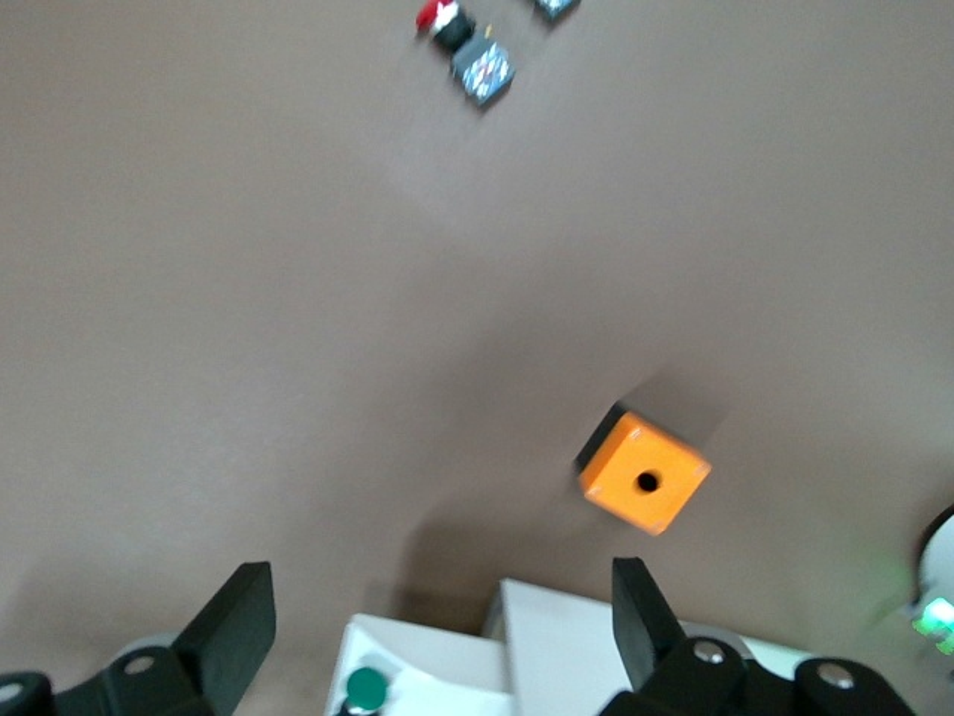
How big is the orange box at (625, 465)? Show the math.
Real size ≈ 9.5 cm
Endpoints: (590, 443), (685, 502)
Apparent size = sqrt((685 - 590)^2 + (502 - 443)^2) = 112 px
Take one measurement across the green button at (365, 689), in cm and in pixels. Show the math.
Real size ≈ 3.3 cm
Endpoints: (346, 689), (386, 689)
Apparent size = 386 - 346 = 40 px
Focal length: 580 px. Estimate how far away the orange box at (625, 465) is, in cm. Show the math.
Distance = focal length * real size / apparent size = 580 * 9.5 / 112 = 49.2 cm
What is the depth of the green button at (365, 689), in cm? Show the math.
Distance = focal length * real size / apparent size = 580 * 3.3 / 40 = 47.9 cm
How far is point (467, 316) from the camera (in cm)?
50.0
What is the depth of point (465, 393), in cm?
51.9
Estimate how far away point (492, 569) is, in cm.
56.9
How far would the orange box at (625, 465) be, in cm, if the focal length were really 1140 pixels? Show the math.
Distance = focal length * real size / apparent size = 1140 * 9.5 / 112 = 96.7 cm
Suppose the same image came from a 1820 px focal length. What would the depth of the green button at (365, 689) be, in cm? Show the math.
Distance = focal length * real size / apparent size = 1820 * 3.3 / 40 = 150.2 cm
